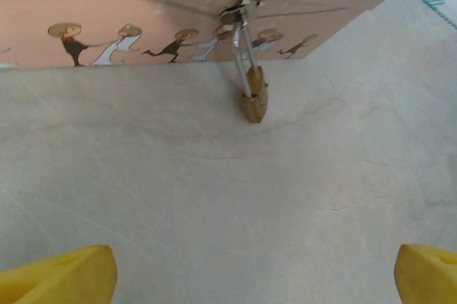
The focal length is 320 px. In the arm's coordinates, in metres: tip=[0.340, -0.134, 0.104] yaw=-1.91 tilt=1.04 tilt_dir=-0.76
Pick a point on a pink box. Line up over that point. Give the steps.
Pink box: at (121, 6)
Spot straight below the gripper: (155, 275)
Offset right in the picture ≈ -0.049 m
Offset up in the picture ≈ 0.103 m
Picture right, in the arm's axes = (cos(yaw), sin(yaw)) = (cos(-1.91), sin(-1.91)) = (-0.333, -0.943)
Picture up, in the arm's axes = (-sin(yaw), cos(yaw)) = (0.943, -0.333)
Move = offset right × picture right + offset up × picture up = -0.049 × (-0.333, -0.943) + 0.103 × (0.943, -0.333) = (0.113, 0.012) m
Goal = tip + move = (0.340, -0.134) + (0.113, 0.012) = (0.453, -0.122) m
Distance to move = √(0.113² + 0.012²) = 0.114 m
Lined up to begin with (within 0.02 m)? 0.114 ≥ 0.02, so no
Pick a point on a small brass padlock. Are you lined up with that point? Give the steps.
Small brass padlock: at (255, 95)
Spot straight below the gripper: (155, 275)
Offset right in the picture ≈ 0.041 m
Offset up in the picture ≈ 0.108 m
Picture right, in the arm's axes = (cos(yaw), sin(yaw)) = (cos(-1.91), sin(-1.91)) = (-0.333, -0.943)
Picture up, in the arm's axes = (-sin(yaw), cos(yaw)) = (0.943, -0.333)
Move = offset right × picture right + offset up × picture up = 0.041 × (-0.333, -0.943) + 0.108 × (0.943, -0.333) = (0.088, -0.075) m
Goal = tip + move = (0.340, -0.134) + (0.088, -0.075) = (0.428, -0.209) m
Distance to move = √(0.088² + (-0.075)²) = 0.116 m
Lined up (within 0.02 m)? 0.116 ≥ 0.02, so no
